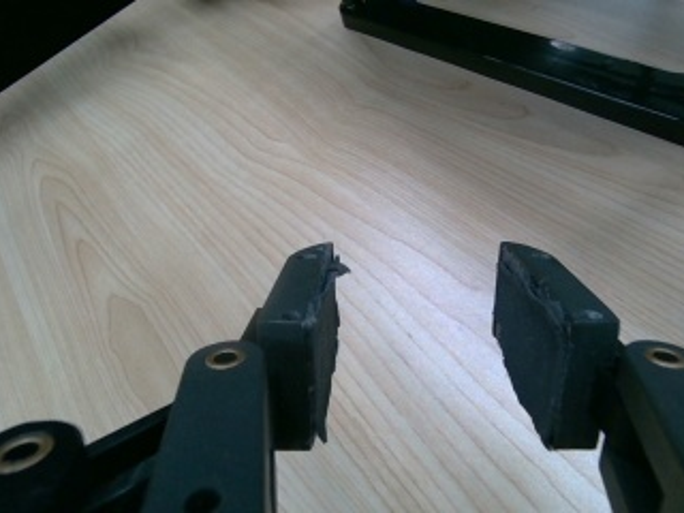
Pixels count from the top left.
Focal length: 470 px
<question>Depth reading at point (84, 430)?
(A) 22 cm (B) 38 cm</question>
<answer>A</answer>
<question>Determine whether point (208, 392) is located at a distance greater than 3 cm from the camera.
(A) No (B) Yes</question>
<answer>B</answer>
<question>Guess how far point (249, 37) is from the lens.
(A) 16 cm (B) 37 cm (C) 24 cm (D) 56 cm</question>
<answer>B</answer>
<question>From point (287, 118), how far is point (682, 482)?
(A) 60 cm (B) 28 cm</question>
<answer>B</answer>
<question>How far away from the viewer does point (368, 227) sit?
(A) 23 cm (B) 36 cm</question>
<answer>A</answer>
